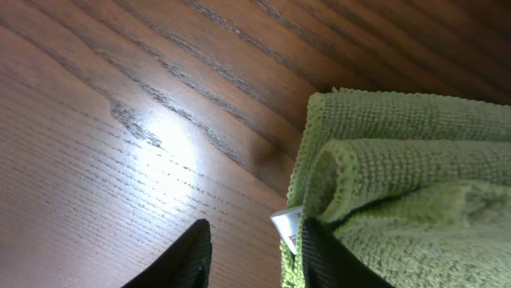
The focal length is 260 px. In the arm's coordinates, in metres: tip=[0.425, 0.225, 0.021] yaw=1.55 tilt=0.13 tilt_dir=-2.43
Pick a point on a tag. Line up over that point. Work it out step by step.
Tag: at (286, 217)
Going straight down, the gripper lands at: (258, 198)
Gap right in the picture ≈ 0.012 m
Gap up in the picture ≈ 0.004 m
Picture right, in the arm's axes = (cos(yaw), sin(yaw)) = (cos(1.55), sin(1.55)) = (0.021, 1.000)
Picture up, in the arm's axes = (-sin(yaw), cos(yaw)) = (-1.000, 0.021)
Move = gap right × picture right + gap up × picture up = 0.012 × (0.021, 1.000) + 0.004 × (-1.000, 0.021) = (-0.004, 0.012) m
Goal = tip + move = (0.425, 0.225) + (-0.004, 0.012) = (0.421, 0.237) m
Length of the move = √((-0.004)² + 0.012²) = 0.013 m
Lined up already (within 0.02 m)? 0.013 < 0.02, so yes
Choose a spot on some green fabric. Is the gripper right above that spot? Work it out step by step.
Green fabric: at (409, 151)
Going straight down, the gripper lands at: (258, 198)
Gap right in the picture ≈ 0.050 m
Gap up in the picture ≈ 0.034 m
Picture right, in the arm's axes = (cos(yaw), sin(yaw)) = (cos(1.55), sin(1.55)) = (0.021, 1.000)
Picture up, in the arm's axes = (-sin(yaw), cos(yaw)) = (-1.000, 0.021)
Move = gap right × picture right + gap up × picture up = 0.050 × (0.021, 1.000) + 0.034 × (-1.000, 0.021) = (-0.033, 0.051) m
Goal = tip + move = (0.425, 0.225) + (-0.033, 0.051) = (0.392, 0.276) m
Length of the move = √((-0.033)² + 0.051²) = 0.061 m
Lined up (within 0.02 m)? 0.061 ≥ 0.02, so no
